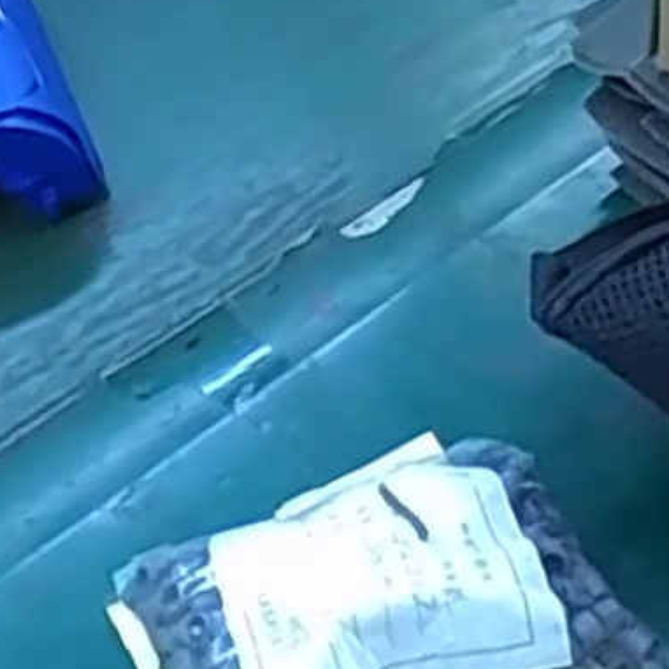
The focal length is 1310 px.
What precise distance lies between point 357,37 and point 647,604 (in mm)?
352

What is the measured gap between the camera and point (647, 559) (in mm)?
413

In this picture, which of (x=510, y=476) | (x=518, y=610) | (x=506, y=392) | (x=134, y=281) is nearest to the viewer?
(x=518, y=610)

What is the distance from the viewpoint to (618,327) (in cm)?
38.9

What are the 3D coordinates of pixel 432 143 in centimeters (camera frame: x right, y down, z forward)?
(4.3, -8.4, 57.3)

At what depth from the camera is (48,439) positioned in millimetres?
479

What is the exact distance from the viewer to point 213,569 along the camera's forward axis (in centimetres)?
37.3

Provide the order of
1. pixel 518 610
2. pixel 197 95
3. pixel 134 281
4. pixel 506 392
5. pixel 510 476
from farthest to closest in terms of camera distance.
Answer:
pixel 197 95 > pixel 134 281 > pixel 506 392 > pixel 510 476 > pixel 518 610

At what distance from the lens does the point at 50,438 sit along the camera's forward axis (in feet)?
1.576

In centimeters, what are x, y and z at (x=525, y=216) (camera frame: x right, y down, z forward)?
(7.9, -4.9, 53.8)

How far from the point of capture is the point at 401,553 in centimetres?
36.1

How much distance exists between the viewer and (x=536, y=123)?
1.888 feet

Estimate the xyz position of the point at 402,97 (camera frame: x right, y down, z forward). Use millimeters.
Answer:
(32, -111, 609)

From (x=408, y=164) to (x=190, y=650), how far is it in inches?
10.35

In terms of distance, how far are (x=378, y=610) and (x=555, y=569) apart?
5.3 cm

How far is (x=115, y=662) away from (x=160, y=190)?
23.4 cm

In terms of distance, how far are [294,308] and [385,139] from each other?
0.110 meters

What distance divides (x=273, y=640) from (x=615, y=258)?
0.147 metres

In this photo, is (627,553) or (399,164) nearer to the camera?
(627,553)

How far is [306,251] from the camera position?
53.5cm

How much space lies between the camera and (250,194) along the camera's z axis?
575 millimetres

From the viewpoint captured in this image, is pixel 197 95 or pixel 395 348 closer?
pixel 395 348
